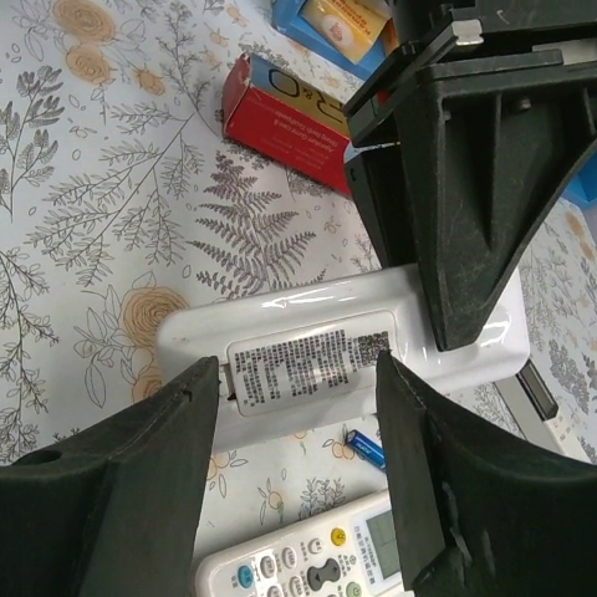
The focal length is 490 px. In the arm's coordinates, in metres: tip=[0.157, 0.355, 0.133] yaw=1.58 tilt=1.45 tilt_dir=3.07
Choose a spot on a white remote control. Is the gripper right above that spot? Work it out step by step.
White remote control: pixel (338, 552)
Going straight down, the gripper lands at: (285, 374)
Gap right in the image ≈ 0.086 m
Gap up in the image ≈ -0.041 m
Image right, in the arm's axes = (cos(yaw), sin(yaw)) = (cos(1.58), sin(1.58)) = (-0.009, 1.000)
Image up, in the arm's axes = (-sin(yaw), cos(yaw)) = (-1.000, -0.009)
Move = gap right · image right + gap up · image up = 0.086 · (-0.009, 1.000) + (-0.041) · (-1.000, -0.009) = (0.040, 0.086) m
Goal = tip + move = (0.157, 0.355) + (0.040, 0.086) = (0.197, 0.441) m
Distance to move = √(0.040² + 0.086²) = 0.095 m
Lined up (within 0.02 m)? 0.095 ≥ 0.02, so no
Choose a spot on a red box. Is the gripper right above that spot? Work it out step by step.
Red box: pixel (277, 115)
Going straight down, the gripper lands at: (285, 374)
Gap right in the image ≈ 0.028 m
Gap up in the image ≈ 0.219 m
Image right, in the arm's axes = (cos(yaw), sin(yaw)) = (cos(1.58), sin(1.58)) = (-0.009, 1.000)
Image up, in the arm's axes = (-sin(yaw), cos(yaw)) = (-1.000, -0.009)
Move = gap right · image right + gap up · image up = 0.028 · (-0.009, 1.000) + 0.219 · (-1.000, -0.009) = (-0.219, 0.026) m
Goal = tip + move = (0.157, 0.355) + (-0.219, 0.026) = (-0.062, 0.381) m
Distance to move = √((-0.219)² + 0.026²) = 0.221 m
Lined up (within 0.02 m)? 0.221 ≥ 0.02, so no
